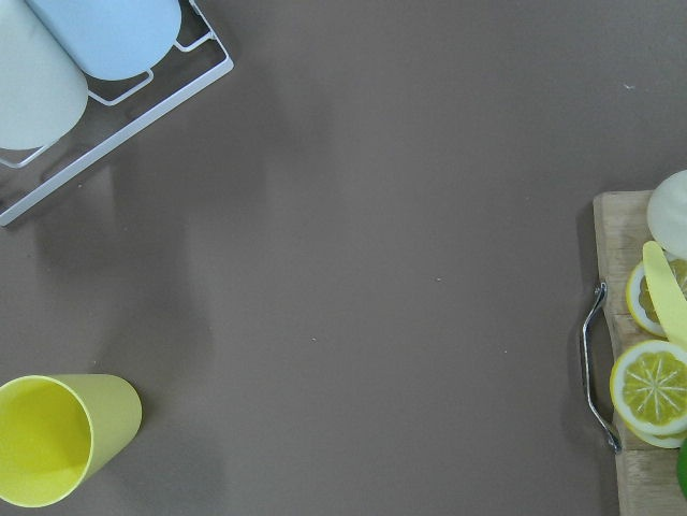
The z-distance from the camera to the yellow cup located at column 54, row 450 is 335 mm.
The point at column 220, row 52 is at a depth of 389 mm.
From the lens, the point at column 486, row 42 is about 377 mm away.
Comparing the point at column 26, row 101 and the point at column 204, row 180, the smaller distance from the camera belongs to the point at column 26, row 101.
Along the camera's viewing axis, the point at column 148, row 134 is 388 mm out.
